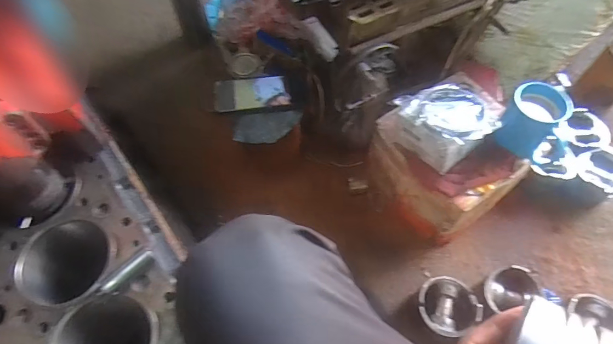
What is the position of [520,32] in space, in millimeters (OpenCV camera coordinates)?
(475, -311, 847)

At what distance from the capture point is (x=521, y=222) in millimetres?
774

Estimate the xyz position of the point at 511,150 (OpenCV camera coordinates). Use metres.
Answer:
(0.345, -0.037, 0.642)

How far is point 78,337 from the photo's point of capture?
0.414m

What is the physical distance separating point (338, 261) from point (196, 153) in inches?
22.13

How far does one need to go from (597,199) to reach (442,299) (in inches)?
15.42

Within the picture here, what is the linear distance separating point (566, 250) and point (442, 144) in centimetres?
40.5

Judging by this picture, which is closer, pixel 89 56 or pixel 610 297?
pixel 610 297

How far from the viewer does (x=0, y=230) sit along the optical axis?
44.1 centimetres

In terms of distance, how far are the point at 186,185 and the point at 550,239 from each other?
0.732 metres

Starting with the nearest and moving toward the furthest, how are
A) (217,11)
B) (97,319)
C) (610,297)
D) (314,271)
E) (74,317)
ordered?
(314,271) < (74,317) < (97,319) < (610,297) < (217,11)

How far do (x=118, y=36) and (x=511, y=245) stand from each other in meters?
1.065

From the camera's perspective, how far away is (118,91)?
32.80 inches

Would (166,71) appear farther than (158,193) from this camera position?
Yes

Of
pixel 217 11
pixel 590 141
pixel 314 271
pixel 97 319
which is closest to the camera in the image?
pixel 314 271

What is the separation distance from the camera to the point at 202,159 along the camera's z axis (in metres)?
0.808

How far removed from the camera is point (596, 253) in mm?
741

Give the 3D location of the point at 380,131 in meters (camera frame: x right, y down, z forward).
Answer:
(0.132, -0.072, 0.684)

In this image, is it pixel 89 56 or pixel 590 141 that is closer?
pixel 590 141

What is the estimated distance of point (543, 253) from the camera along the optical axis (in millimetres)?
742

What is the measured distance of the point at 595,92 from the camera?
2.855 feet

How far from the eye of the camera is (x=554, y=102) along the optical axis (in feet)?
1.924

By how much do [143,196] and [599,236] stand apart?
85.1 cm
